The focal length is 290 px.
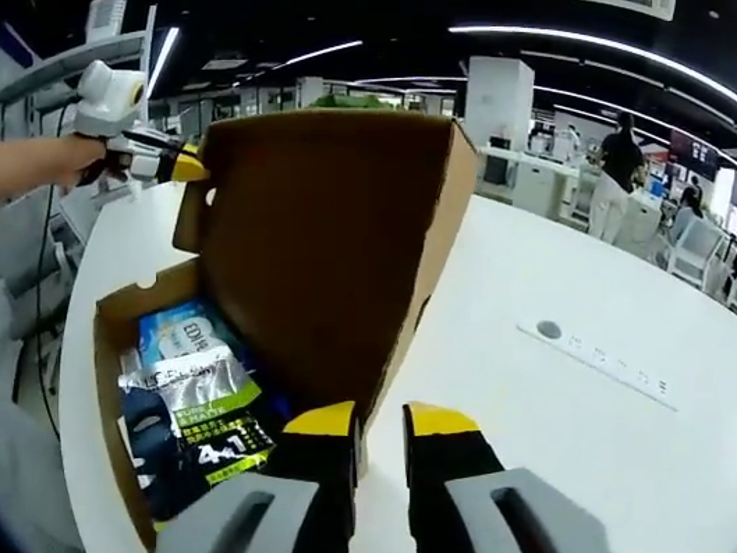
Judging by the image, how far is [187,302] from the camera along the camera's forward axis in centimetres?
32.3

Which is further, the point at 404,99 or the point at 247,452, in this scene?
the point at 404,99

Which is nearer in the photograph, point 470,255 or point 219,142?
point 219,142

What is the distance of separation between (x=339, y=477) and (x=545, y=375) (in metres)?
0.31

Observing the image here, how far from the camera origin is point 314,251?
0.649ft

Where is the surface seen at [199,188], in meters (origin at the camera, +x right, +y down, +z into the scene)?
(-0.197, -0.101, 0.291)

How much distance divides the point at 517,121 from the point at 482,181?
5.074 ft

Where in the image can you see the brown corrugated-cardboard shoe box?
(112, 365)

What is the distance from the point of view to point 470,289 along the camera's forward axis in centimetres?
44.2

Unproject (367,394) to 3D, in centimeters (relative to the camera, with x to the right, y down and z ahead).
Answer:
(-0.1, 7.2, 16.8)

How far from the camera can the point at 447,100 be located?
16.891ft

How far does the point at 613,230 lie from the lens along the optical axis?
1.83 m

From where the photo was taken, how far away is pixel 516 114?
4.14 m

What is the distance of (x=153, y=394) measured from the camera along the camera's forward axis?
17.5 centimetres

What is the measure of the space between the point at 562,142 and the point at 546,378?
542.7cm

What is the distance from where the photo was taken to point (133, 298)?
0.26m

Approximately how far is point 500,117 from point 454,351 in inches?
214.45

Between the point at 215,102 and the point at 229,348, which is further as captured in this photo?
the point at 215,102
